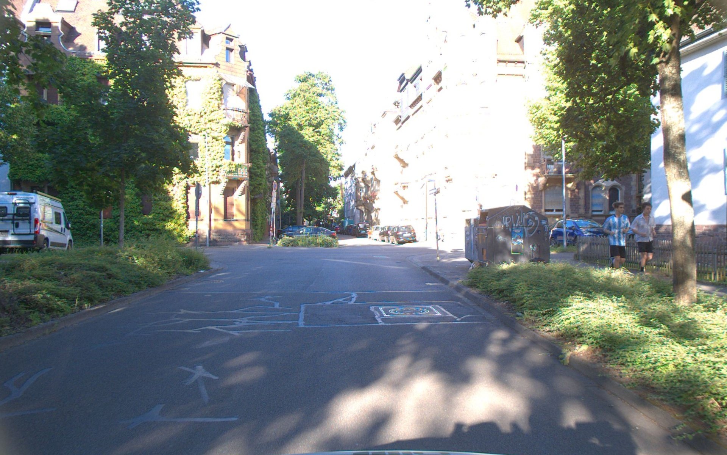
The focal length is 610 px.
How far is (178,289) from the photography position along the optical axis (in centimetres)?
1504

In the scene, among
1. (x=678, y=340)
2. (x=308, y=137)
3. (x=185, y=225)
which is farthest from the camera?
(x=308, y=137)

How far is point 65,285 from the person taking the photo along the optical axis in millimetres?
11104

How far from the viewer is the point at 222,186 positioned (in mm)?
40564

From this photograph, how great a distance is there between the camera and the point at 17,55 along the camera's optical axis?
8.60m

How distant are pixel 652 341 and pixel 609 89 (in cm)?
614

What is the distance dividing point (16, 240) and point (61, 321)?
1755cm

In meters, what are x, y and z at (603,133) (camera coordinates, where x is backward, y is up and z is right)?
(-11.06, 1.56, 4.23)

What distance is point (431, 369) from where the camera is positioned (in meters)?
6.56

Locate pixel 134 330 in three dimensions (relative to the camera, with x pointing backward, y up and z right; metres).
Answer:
(-9.10, -1.51, -3.49)

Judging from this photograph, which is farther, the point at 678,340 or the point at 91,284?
the point at 91,284

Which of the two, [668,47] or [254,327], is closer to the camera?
[668,47]

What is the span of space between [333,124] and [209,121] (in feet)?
76.1

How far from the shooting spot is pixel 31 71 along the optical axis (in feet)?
29.5

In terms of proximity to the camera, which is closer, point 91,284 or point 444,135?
point 91,284

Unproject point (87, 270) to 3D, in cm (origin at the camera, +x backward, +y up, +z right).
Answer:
(-1196, -88, -551)

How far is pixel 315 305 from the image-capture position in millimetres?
11737

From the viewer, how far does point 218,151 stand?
4017 cm

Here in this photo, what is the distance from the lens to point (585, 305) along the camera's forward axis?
7.79 metres

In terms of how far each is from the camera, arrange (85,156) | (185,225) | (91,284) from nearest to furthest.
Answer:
(91,284) → (85,156) → (185,225)

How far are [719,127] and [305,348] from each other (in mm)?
16496

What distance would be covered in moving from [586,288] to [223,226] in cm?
3421

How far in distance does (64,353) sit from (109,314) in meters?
3.29
